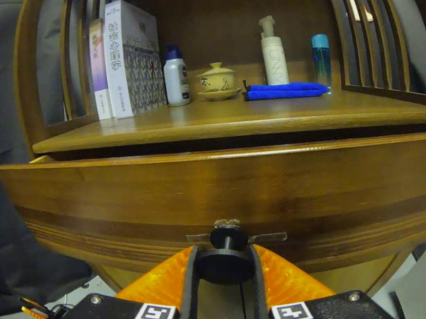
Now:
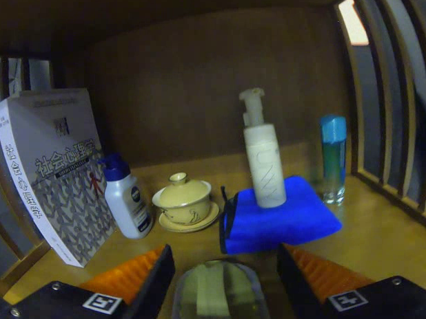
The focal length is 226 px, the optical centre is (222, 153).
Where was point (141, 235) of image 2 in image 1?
[183, 101]
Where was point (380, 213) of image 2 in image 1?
[358, 96]
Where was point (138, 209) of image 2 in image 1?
[184, 82]
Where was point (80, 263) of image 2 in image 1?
[133, 113]
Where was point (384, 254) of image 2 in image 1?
[359, 100]
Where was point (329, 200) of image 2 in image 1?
hidden
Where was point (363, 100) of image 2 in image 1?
[344, 35]
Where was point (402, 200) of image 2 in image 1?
[374, 89]
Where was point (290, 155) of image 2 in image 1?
[294, 68]
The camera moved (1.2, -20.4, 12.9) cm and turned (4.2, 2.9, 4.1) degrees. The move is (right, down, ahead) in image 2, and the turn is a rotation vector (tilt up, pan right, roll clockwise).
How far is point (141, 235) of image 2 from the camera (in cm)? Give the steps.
Same point in image 1: (183, 101)
Lens distortion: too large to triangulate
Depth by eye: about 27.7 cm
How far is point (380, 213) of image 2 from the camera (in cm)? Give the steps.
Same point in image 1: (358, 96)
Lens distortion: too large to triangulate
Depth by eye: about 23.8 cm
